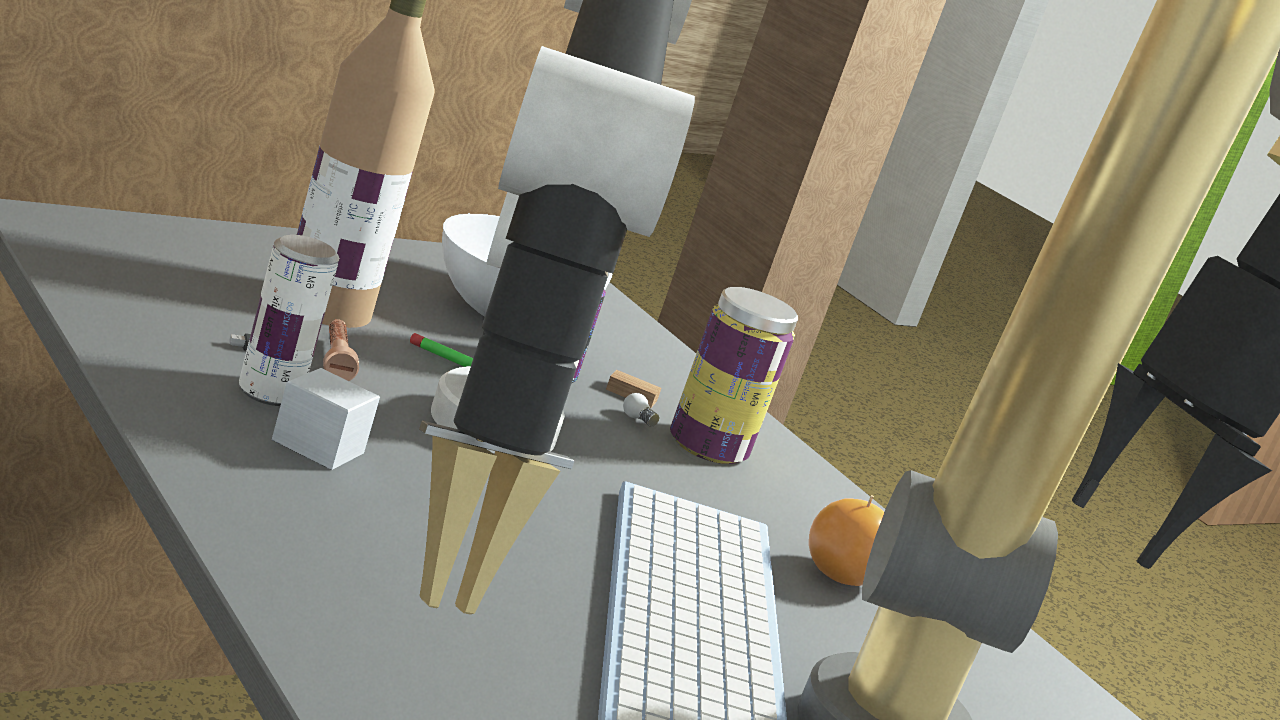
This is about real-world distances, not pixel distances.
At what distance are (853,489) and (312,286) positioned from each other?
568 mm

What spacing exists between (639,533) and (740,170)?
174.4 centimetres

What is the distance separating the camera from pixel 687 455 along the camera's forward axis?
4.979 ft

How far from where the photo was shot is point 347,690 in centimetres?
101.0

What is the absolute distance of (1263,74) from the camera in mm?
905

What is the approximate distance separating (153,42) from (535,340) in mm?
959

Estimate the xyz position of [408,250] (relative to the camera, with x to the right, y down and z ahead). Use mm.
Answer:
(-254, -120, 1796)

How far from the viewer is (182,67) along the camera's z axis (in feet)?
5.732

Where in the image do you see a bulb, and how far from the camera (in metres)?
(640, 409), 1.542 metres

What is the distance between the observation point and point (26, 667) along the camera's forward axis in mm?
1993

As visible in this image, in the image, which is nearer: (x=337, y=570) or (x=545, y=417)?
(x=545, y=417)

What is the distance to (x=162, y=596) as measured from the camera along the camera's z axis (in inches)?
80.78

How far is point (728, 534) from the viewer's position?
1.348 metres

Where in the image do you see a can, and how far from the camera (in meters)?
(288, 316), 1.307 meters

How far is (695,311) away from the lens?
3050 mm

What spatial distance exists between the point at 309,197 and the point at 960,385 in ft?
10.103

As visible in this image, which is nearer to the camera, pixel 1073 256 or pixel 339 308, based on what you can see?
pixel 1073 256

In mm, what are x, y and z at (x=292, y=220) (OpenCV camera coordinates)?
(-405, -162, 1904)

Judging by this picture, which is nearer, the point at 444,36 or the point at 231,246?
the point at 231,246
